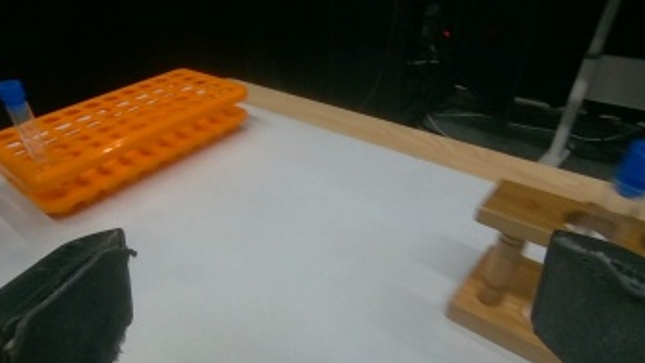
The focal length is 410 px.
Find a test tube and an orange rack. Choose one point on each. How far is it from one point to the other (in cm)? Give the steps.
Test tube: pixel (10, 86), depth ~ 29.8 cm
Orange rack: pixel (117, 135), depth ~ 38.2 cm
Difference in the image plane ~ 4.7 cm
Depth difference = 38.2 - 29.8 = 8.4 cm
Straight-line distance = sqrt(difference in the image plane**2 + depth difference**2) = sqrt(4.7**2 + 8.4**2) = 9.6 cm
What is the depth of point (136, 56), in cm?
122.4
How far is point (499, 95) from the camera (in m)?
1.574
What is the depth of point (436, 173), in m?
0.384
